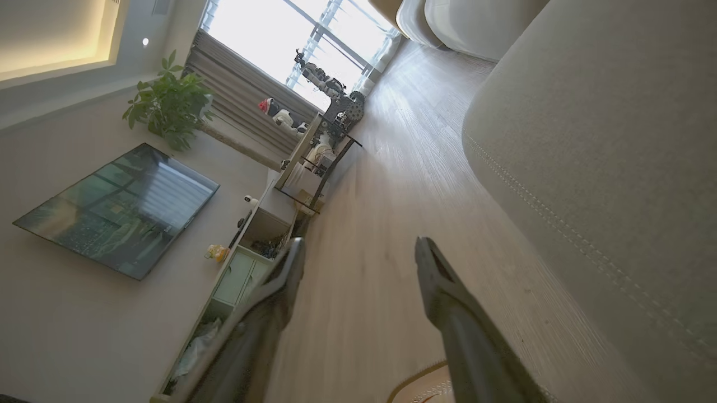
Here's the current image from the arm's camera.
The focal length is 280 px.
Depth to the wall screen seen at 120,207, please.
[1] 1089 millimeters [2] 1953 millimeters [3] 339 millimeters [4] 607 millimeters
2
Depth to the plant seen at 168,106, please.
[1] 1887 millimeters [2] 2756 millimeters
2
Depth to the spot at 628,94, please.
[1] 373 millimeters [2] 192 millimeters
2
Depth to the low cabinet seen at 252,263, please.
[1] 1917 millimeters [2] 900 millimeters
1
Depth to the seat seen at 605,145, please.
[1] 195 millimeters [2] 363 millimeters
1
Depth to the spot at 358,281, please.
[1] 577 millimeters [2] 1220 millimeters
2
